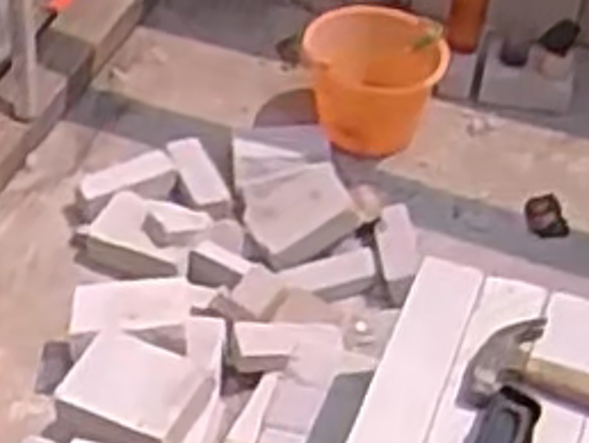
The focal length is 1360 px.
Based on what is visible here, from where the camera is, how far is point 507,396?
134.7 centimetres

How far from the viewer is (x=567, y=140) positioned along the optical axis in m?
2.684

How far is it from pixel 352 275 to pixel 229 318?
24.3cm

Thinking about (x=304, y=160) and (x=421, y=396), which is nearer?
(x=421, y=396)

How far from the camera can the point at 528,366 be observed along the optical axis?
4.478 ft

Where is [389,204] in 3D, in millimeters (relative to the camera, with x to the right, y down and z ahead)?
(173, -31, 2474)

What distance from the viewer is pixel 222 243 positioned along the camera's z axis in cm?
245.8

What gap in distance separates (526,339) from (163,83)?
1623 mm

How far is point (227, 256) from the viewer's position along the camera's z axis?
239.9 cm

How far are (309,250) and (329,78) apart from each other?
1.147 ft

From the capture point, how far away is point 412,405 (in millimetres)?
1383

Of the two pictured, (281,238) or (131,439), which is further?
(281,238)

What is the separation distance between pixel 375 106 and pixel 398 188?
166mm

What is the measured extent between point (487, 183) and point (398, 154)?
18.6 cm

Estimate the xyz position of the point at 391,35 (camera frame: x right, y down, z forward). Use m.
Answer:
(0.181, -0.345, 2.540)

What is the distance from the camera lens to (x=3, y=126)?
267.1cm

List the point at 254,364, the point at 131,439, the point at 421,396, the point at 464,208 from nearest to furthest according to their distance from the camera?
the point at 421,396 < the point at 131,439 < the point at 254,364 < the point at 464,208

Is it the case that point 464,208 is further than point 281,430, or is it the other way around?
point 464,208

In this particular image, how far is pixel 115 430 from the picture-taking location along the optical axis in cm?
200.4

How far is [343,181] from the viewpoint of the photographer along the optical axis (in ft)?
8.683

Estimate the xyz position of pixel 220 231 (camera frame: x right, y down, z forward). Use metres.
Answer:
(-0.133, 0.019, 2.466)

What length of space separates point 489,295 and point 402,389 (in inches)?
5.72

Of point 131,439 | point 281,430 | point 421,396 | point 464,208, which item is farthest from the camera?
point 464,208
